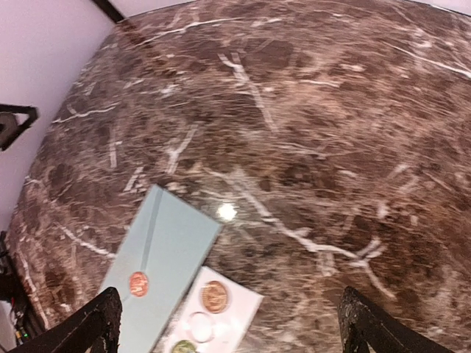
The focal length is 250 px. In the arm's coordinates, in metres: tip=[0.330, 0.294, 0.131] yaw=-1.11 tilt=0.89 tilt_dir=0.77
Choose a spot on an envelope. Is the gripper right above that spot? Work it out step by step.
Envelope: pixel (171, 237)
Going straight down, the gripper lands at: (282, 287)
Error right in the picture ≈ -0.118 m
Error up in the picture ≈ 0.053 m
Picture right, in the arm's axes = (cos(yaw), sin(yaw)) = (cos(-1.11), sin(-1.11)) = (0.445, -0.896)
Picture up, in the arm's axes = (-sin(yaw), cos(yaw)) = (0.896, 0.445)
Move = error right × picture right + error up × picture up = -0.118 × (0.445, -0.896) + 0.053 × (0.896, 0.445) = (-0.005, 0.129) m
Target = tip + move = (0.330, 0.294) + (-0.005, 0.129) = (0.325, 0.423) m
Distance to move = √((-0.005)² + 0.129²) = 0.129 m
Lined up (within 0.02 m)? 0.129 ≥ 0.02, so no
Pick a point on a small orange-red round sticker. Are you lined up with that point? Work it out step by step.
Small orange-red round sticker: pixel (137, 279)
Going straight down, the gripper lands at: (282, 287)
Error right in the picture ≈ -0.164 m
Error up in the picture ≈ 0.003 m
Picture right, in the arm's axes = (cos(yaw), sin(yaw)) = (cos(-1.11), sin(-1.11)) = (0.445, -0.896)
Picture up, in the arm's axes = (-sin(yaw), cos(yaw)) = (0.896, 0.445)
Move = error right × picture right + error up × picture up = -0.164 × (0.445, -0.896) + 0.003 × (0.896, 0.445) = (-0.070, 0.148) m
Target = tip + move = (0.330, 0.294) + (-0.070, 0.148) = (0.260, 0.442) m
Distance to move = √((-0.070)² + 0.148²) = 0.164 m
Lined up (within 0.02 m)? 0.164 ≥ 0.02, so no
